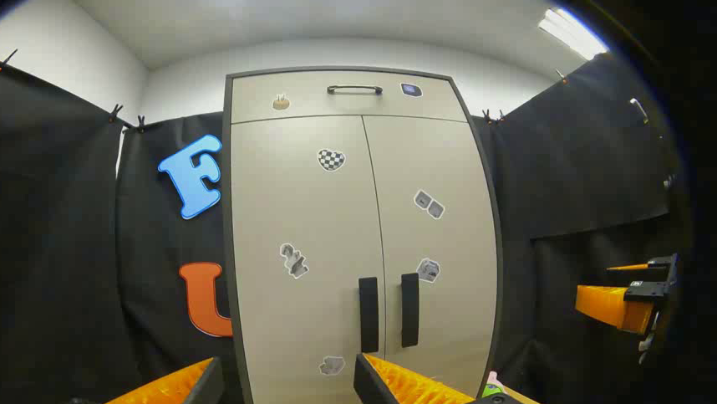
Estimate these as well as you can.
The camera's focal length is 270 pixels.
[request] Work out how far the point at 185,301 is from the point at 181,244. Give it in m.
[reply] 0.236 meters
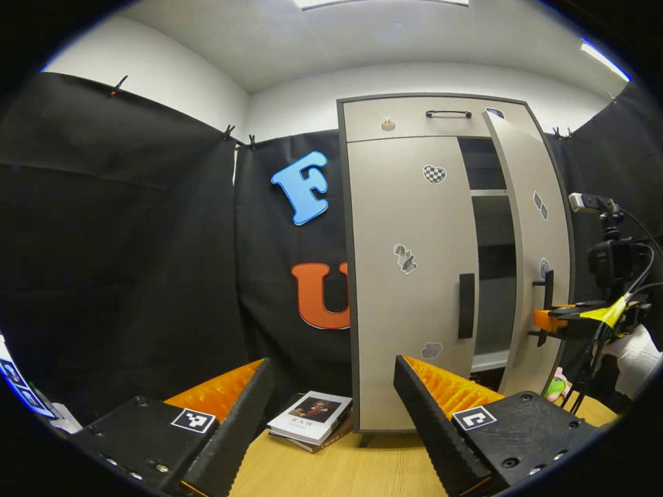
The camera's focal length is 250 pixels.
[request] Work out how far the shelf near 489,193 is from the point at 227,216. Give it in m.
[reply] 0.960 meters
